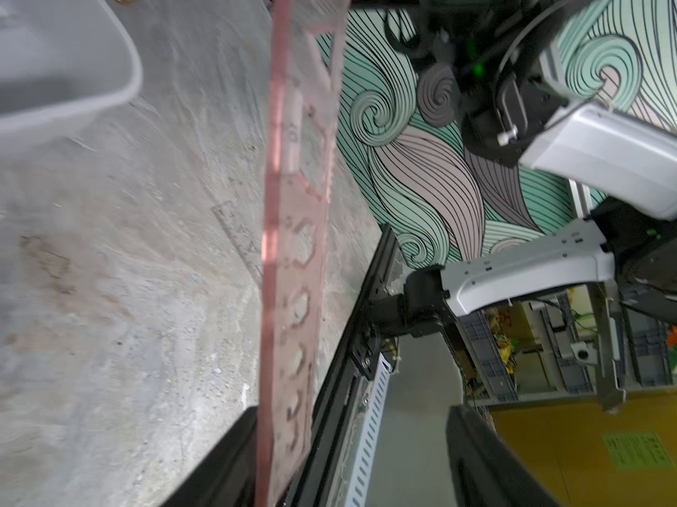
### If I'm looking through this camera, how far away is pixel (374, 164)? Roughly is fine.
28 in.

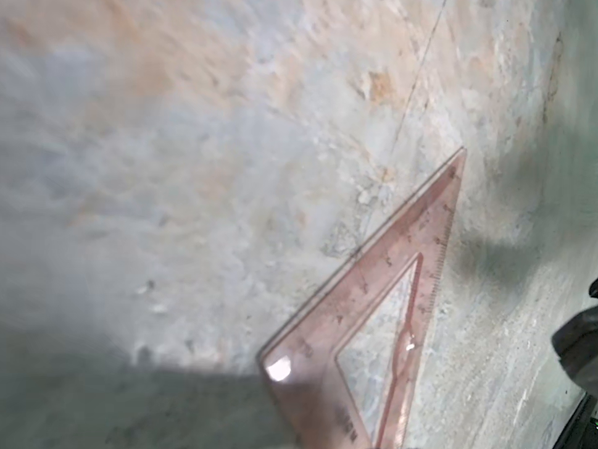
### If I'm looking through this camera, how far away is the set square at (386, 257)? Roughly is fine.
4 in.

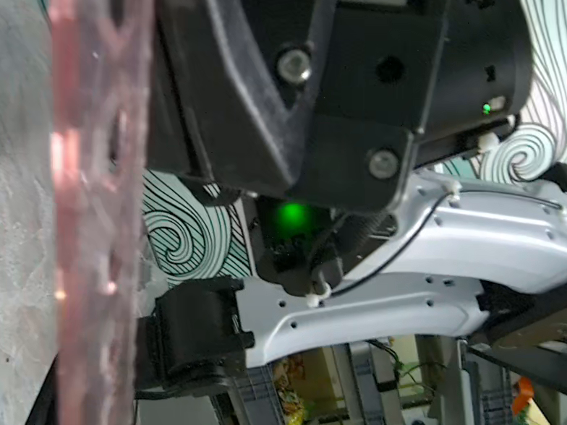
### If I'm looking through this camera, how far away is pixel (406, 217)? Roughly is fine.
12 in.

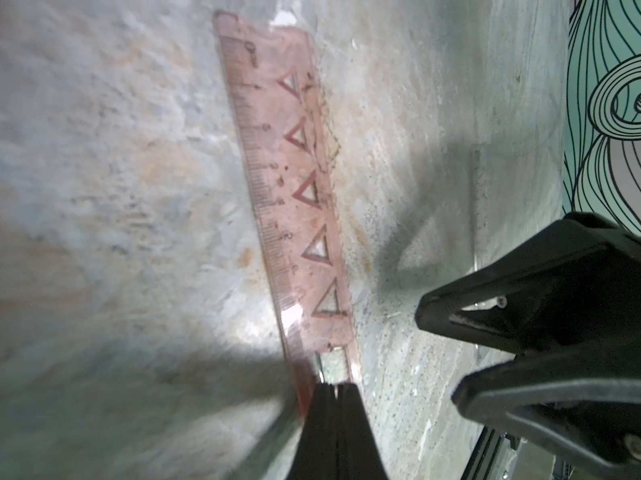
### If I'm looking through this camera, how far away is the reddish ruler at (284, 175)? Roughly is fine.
3 in.

